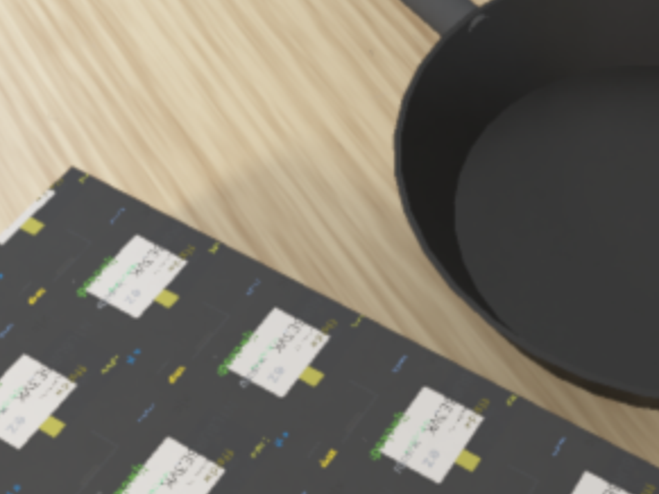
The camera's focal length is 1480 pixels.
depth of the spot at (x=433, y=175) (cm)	62.7
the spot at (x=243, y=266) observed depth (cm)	55.2
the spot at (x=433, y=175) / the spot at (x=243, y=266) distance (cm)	11.3
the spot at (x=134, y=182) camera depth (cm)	65.6
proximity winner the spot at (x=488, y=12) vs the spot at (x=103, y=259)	spot at (x=103, y=259)
